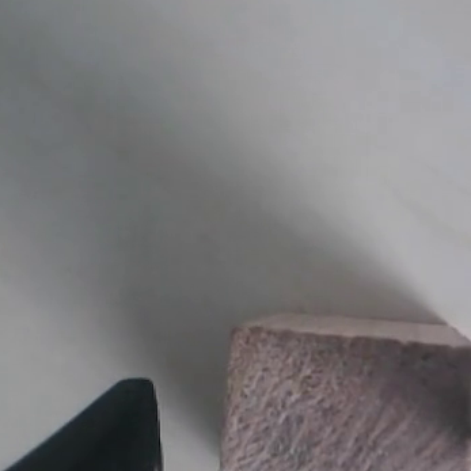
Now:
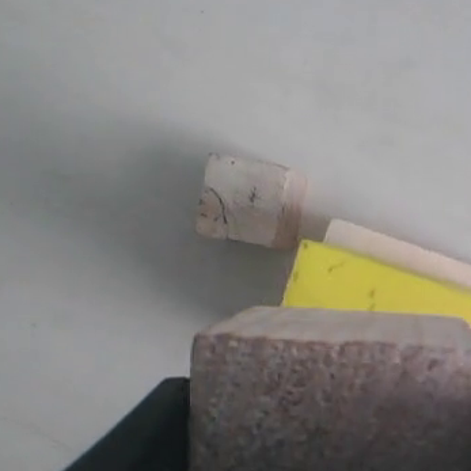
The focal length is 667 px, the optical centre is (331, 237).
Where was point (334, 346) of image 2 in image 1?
moved
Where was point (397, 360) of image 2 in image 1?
moved
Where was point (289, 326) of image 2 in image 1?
moved
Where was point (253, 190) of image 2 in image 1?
out of view
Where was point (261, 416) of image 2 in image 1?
moved
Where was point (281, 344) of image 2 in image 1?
moved
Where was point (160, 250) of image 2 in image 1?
out of view
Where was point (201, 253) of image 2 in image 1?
out of view
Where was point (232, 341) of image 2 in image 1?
moved
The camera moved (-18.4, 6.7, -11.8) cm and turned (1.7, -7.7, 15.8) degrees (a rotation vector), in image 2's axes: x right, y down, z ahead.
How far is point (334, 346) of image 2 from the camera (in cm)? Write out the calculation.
In image 1: it moved, so can't triangulate
Depth by eye: about 10.2 cm
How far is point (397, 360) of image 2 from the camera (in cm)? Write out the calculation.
In image 1: it moved, so can't triangulate
Depth by eye: about 10.2 cm
